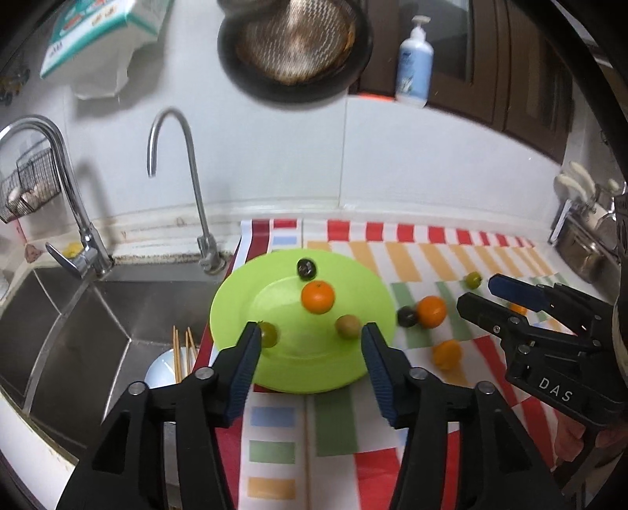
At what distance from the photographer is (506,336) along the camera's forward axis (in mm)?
95

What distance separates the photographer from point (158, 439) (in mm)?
50

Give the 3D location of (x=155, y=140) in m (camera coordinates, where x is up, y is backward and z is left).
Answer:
(0.113, -0.161, 0.139)

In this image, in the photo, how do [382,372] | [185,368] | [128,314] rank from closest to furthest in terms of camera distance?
1. [382,372]
2. [185,368]
3. [128,314]

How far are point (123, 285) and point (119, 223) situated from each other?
0.506ft

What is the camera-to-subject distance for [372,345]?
9.3 cm

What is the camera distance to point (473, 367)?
225 mm

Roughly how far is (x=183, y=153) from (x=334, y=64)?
0.286 metres

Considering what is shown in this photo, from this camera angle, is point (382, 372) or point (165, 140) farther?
point (165, 140)

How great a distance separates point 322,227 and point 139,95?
0.428m

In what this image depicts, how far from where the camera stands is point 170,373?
344 mm

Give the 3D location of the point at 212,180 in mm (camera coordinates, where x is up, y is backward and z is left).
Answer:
(154, -385, 176)

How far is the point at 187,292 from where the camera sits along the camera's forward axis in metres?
0.363

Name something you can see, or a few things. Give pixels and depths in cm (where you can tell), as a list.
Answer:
- steel sink (79,314)
- yellowish fruit (347,326): 25.0 cm
- dark plum (306,269): 32.1 cm
- green fruit (474,279): 32.1 cm
- lime green plate (243,310): 28.4 cm
- soap bottle (414,59)

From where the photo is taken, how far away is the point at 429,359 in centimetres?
24.0

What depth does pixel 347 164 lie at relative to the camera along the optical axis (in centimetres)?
38.5

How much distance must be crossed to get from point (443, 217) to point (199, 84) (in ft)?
1.698

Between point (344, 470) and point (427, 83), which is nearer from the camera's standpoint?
point (344, 470)
